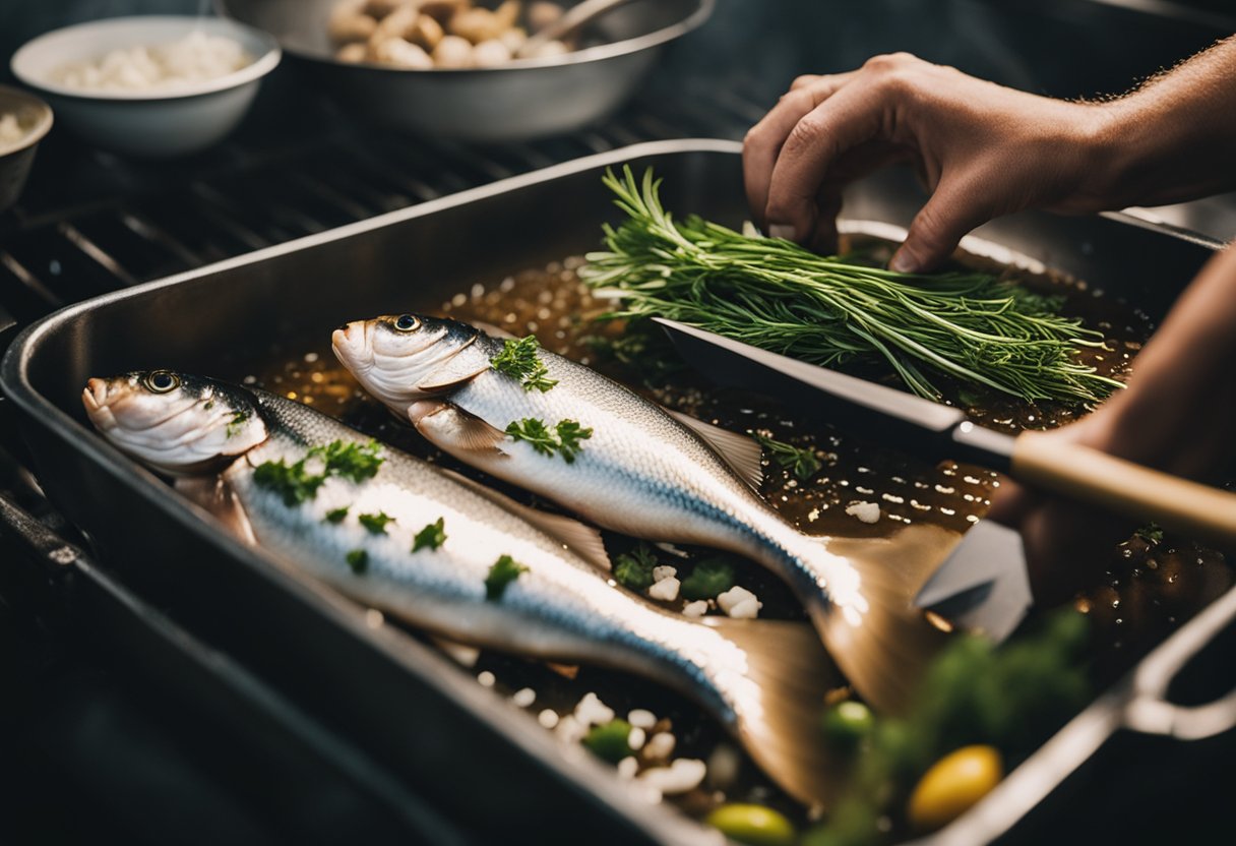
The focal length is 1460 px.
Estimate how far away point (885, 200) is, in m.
0.763
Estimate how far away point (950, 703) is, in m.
0.448
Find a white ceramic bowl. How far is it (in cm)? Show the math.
Pixel: (155, 107)
Endpoints: (13, 74), (256, 89)
Apparent span = √((256 - 13)² + (89 - 74)²) = 243 px
Physical span ≈ 11.9 cm
Distance = focal length × physical span / apparent span = 1460 × 11.9 / 243 = 71.5 cm
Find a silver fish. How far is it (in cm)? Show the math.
Pixel: (453, 575)
Endpoints: (89, 388), (837, 766)
Apparent span = √((837 - 89)² + (766 - 388)²) = 838 px
Physical span ≈ 28.9 cm
Distance = focal length × physical span / apparent span = 1460 × 28.9 / 838 = 50.4 cm
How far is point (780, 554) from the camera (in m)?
0.514
